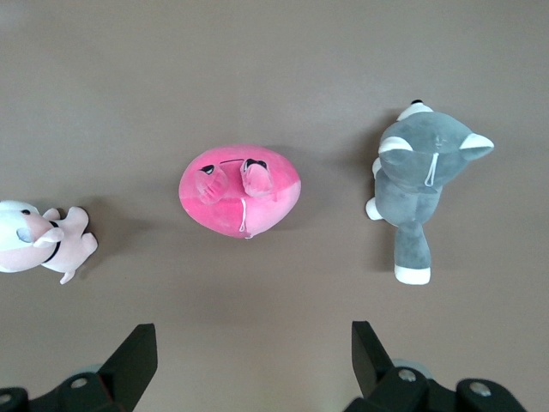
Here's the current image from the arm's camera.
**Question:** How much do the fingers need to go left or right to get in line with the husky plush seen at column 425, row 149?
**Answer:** For the husky plush seen at column 425, row 149: 20.3 centimetres to the right.

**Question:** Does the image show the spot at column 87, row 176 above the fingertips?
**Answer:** Yes.

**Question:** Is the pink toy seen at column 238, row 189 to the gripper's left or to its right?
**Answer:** Left, no doubt.

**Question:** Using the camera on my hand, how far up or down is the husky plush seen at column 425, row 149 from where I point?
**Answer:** Estimate: 10.2 centimetres up.

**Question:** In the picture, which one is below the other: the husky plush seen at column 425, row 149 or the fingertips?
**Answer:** The fingertips appear below the husky plush seen at column 425, row 149 in the picture.

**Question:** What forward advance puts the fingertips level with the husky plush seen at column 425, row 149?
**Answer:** About 26.8 centimetres along the axis.

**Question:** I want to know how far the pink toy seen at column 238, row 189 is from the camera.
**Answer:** About 44.7 centimetres.

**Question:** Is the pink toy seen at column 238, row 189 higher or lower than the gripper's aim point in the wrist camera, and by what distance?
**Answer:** A correction of 5.1 centimetres up.

